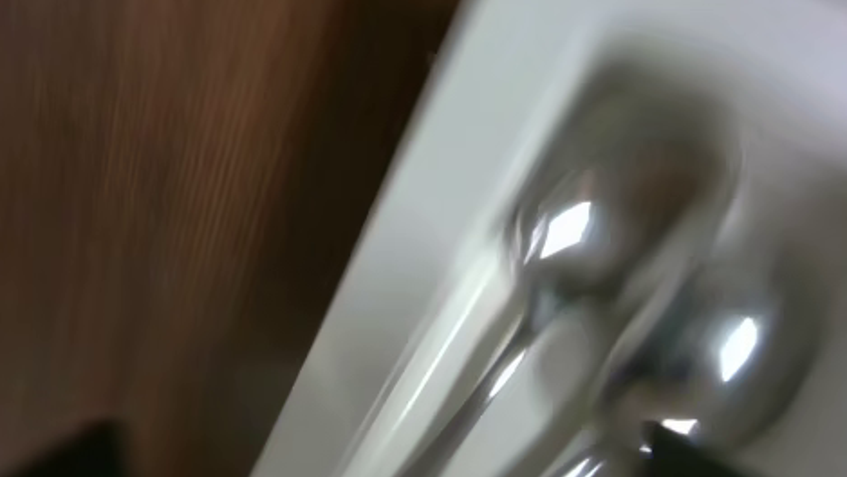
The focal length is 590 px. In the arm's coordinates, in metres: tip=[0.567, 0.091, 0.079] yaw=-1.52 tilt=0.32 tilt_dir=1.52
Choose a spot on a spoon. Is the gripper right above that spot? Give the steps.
Spoon: at (707, 380)
Where the gripper would land: (423, 338)
Gap right in the picture ≈ 0.068 m
Gap up in the picture ≈ -0.027 m
Picture right, in the arm's axes = (cos(yaw), sin(yaw)) = (cos(-1.52), sin(-1.52)) = (0.051, -0.999)
Picture up, in the arm's axes = (-sin(yaw), cos(yaw)) = (0.999, 0.051)
Move = gap right × picture right + gap up × picture up = 0.068 × (0.051, -0.999) + (-0.027) × (0.999, 0.051) = (-0.024, -0.069) m
Target = tip + move = (0.567, 0.091) + (-0.024, -0.069) = (0.543, 0.022) m
Length of the move = √((-0.024)² + (-0.069)²) = 0.073 m
Lined up (within 0.02 m)? 0.073 ≥ 0.02, so no
